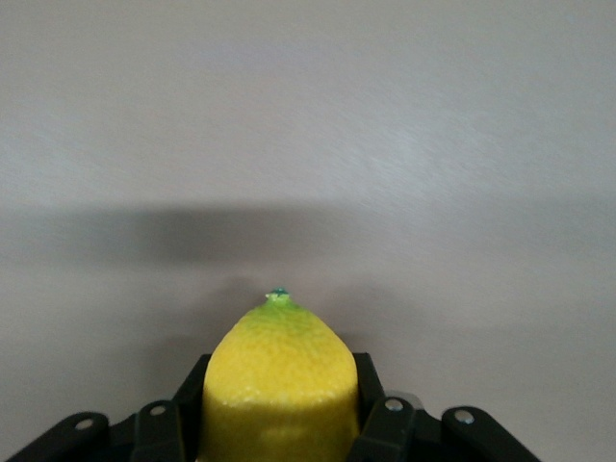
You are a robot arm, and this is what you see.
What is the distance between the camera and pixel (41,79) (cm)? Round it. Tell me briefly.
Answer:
The estimated depth of pixel (41,79) from the camera is 18 cm.
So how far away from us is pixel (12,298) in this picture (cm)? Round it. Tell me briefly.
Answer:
The estimated depth of pixel (12,298) from the camera is 19 cm.
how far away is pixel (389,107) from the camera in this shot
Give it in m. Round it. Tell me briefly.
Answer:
From the viewpoint of this photo, pixel (389,107) is 0.18 m away.
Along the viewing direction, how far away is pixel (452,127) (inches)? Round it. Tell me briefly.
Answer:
Pixel (452,127) sits 7 in from the camera.
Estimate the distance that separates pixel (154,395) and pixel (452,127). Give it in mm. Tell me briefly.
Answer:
Pixel (154,395) and pixel (452,127) are 206 mm apart.
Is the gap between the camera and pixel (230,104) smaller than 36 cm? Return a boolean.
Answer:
true
